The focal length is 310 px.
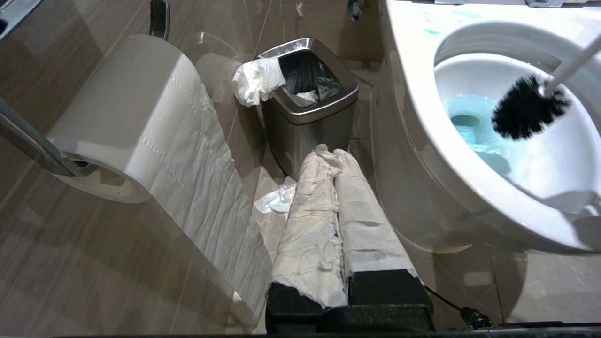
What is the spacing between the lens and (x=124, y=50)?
22.0 cm

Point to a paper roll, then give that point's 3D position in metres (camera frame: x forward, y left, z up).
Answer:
(127, 113), at (0.203, 0.118, 0.041)

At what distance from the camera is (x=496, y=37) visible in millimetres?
572

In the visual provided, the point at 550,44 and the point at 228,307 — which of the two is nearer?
the point at 550,44

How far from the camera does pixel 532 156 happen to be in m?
0.576

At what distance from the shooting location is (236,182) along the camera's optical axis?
0.368m

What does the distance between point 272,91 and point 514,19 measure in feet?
1.580

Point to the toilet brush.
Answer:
[526,113]

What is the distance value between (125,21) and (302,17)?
0.857 meters

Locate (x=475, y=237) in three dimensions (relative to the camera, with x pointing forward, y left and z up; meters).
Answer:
(0.467, -0.268, -0.098)

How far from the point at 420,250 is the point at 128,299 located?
648mm

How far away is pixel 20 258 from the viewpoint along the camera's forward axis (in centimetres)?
23.2

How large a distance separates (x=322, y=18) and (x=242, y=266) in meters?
0.917

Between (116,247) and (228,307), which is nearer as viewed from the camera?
(116,247)

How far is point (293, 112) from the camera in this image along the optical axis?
2.065ft

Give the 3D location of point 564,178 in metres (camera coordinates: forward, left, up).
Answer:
(0.510, -0.444, -0.007)

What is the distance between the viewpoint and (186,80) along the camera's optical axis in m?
0.238

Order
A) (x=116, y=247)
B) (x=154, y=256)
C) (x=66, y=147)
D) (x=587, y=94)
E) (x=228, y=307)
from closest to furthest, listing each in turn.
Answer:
(x=66, y=147), (x=116, y=247), (x=154, y=256), (x=587, y=94), (x=228, y=307)

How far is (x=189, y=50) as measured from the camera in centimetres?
43.2
